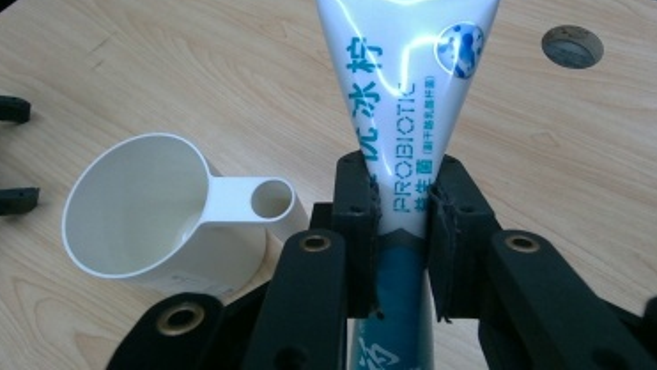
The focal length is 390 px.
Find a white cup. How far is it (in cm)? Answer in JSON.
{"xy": [165, 223], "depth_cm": 25.6}
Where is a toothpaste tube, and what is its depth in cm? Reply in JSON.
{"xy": [408, 2], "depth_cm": 7.8}
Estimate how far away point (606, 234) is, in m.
0.251
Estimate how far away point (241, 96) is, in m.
0.335
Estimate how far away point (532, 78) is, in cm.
31.5
